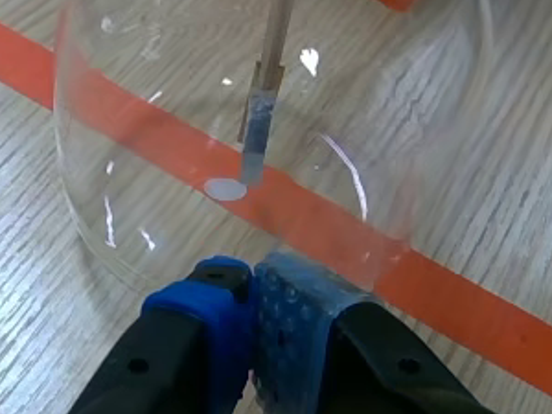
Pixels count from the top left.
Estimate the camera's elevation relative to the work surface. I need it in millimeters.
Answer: 166 millimeters
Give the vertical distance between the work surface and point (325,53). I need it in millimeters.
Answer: 0 millimeters
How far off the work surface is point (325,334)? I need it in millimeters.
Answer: 75 millimeters
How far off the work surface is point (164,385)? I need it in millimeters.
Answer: 83 millimeters
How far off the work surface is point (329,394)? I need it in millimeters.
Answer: 68 millimeters
